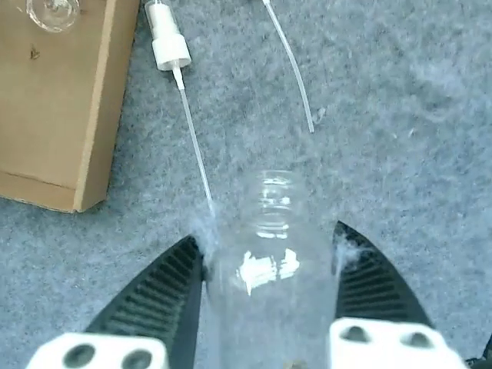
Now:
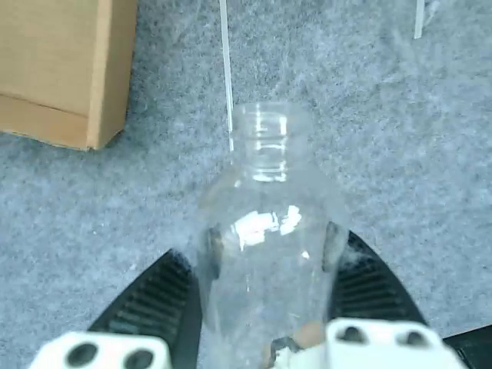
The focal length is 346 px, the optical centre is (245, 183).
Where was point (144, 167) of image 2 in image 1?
[119, 229]
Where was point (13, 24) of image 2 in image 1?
[32, 127]
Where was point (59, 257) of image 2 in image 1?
[44, 310]
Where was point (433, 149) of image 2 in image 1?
[339, 211]
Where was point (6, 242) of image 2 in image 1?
[2, 296]
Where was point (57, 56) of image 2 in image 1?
[61, 148]
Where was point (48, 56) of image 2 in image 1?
[55, 148]
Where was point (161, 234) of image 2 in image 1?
hidden
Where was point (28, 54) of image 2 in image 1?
[40, 146]
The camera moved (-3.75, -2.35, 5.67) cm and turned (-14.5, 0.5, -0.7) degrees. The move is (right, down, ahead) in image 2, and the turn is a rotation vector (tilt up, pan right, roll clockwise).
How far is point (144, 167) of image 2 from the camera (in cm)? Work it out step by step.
Match in image 1: (119, 229)
Lens distortion: small
Corrected for the turn = (119, 229) rotated by (14.5, -0.5, 0.7) degrees = (116, 139)
Shift in x = 116 − 144 = -28 px
Pixels from centre = 116 − 245 = -129 px
Depth = (focal length × move right − pixels from centre × move ahead) / shift = (346 × (-3.75) − (-129) × 5.67) / (-28) = (-1297.5 − (-731.43)) / (-28) = -566.07 / (-28) = 20.2 cm
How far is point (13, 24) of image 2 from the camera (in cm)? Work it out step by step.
Match in image 1: (32, 127)
Lens distortion: small
Corrected for the turn = (32, 127) rotated by (14.5, -0.5, 0.7) degrees = (12, 28)
Shift in y = 28 − 24 = 4 px, too small to triangulate
Estimated depth ≈ 17.3 cm
